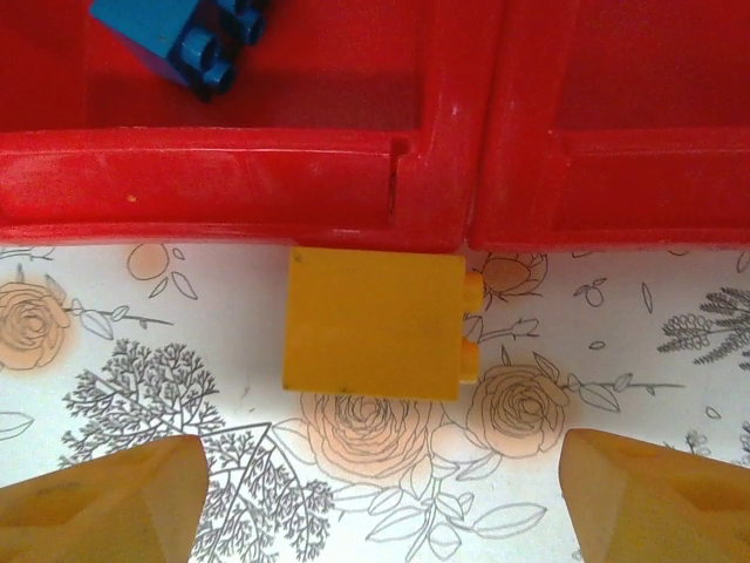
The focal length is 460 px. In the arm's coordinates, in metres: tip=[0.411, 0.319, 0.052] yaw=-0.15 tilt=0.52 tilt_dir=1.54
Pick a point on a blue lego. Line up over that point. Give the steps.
Blue lego: pixel (176, 35)
Spot straight below the gripper: (391, 417)
Offset right in the image ≈ -0.045 m
Offset up in the image ≈ 0.091 m
Image right, in the arm's axes = (cos(yaw), sin(yaw)) = (cos(-0.15), sin(-0.15)) = (0.989, -0.149)
Image up, in the arm's axes = (-sin(yaw), cos(yaw)) = (0.149, 0.989)
Move = offset right * image right + offset up * image up = -0.045 * (0.989, -0.149) + 0.091 * (0.149, 0.989) = (-0.031, 0.097) m
New position = tip + move = (0.411, 0.319) + (-0.031, 0.097) = (0.380, 0.416) m
Distance to move = sqrt((-0.031)^2 + 0.097^2) = 0.102 m
Lined up to begin with (within 0.02 m)? 0.102 >= 0.02, so no
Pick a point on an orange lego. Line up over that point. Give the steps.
Orange lego: pixel (375, 325)
Spot straight below the gripper: (391, 417)
Offset right in the image ≈ -0.001 m
Offset up in the image ≈ 0.026 m
Image right, in the arm's axes = (cos(yaw), sin(yaw)) = (cos(-0.15), sin(-0.15)) = (0.989, -0.149)
Image up, in the arm's axes = (-sin(yaw), cos(yaw)) = (0.149, 0.989)
Move = offset right * image right + offset up * image up = -0.001 * (0.989, -0.149) + 0.026 * (0.149, 0.989) = (0.003, 0.026) m
New position = tip + move = (0.411, 0.319) + (0.003, 0.026) = (0.414, 0.345) m
Distance to move = sqrt(0.003^2 + 0.026^2) = 0.026 m
Lined up to begin with (within 0.02 m)? 0.026 >= 0.02, so no
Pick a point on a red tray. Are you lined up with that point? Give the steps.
Red tray: pixel (236, 189)
Spot straight below the gripper: (391, 417)
Offset right in the image ≈ -0.030 m
Offset up in the image ≈ 0.055 m
Image right, in the arm's axes = (cos(yaw), sin(yaw)) = (cos(-0.15), sin(-0.15)) = (0.989, -0.149)
Image up, in the arm's axes = (-sin(yaw), cos(yaw)) = (0.149, 0.989)
Move = offset right * image right + offset up * image up = -0.030 * (0.989, -0.149) + 0.055 * (0.149, 0.989) = (-0.021, 0.059) m
New position = tip + move = (0.411, 0.319) + (-0.021, 0.059) = (0.390, 0.378) m
Distance to move = sqrt((-0.021)^2 + 0.059^2) = 0.063 m
Lined up (within 0.02 m)? 0.063 >= 0.02, so no
